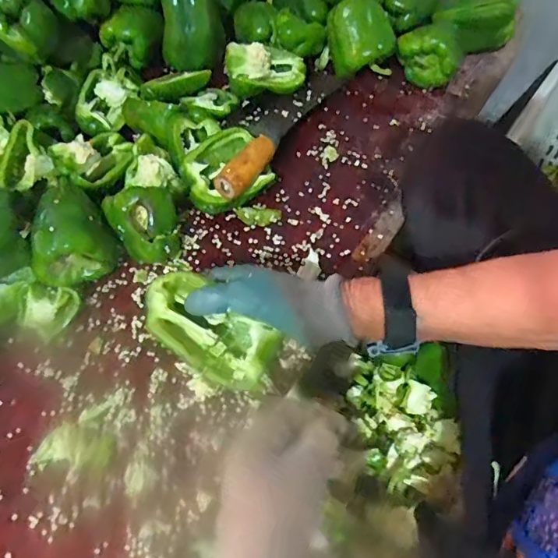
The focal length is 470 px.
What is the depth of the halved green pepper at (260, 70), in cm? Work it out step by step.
Edge pixels: (223, 69), (306, 69)
Real size ~ 10.4 cm
Apparent size = 306 - 223 = 83 px
Depth = focal length * real size / apparent size = 470 * 10.4 / 83 = 58.9 cm
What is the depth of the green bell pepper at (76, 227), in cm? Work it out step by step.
Edge pixels: (67, 180), (67, 287)
Real size ~ 10.8 cm
Apparent size = 287 - 180 = 107 px
Depth = focal length * real size / apparent size = 470 * 10.8 / 107 = 47.4 cm
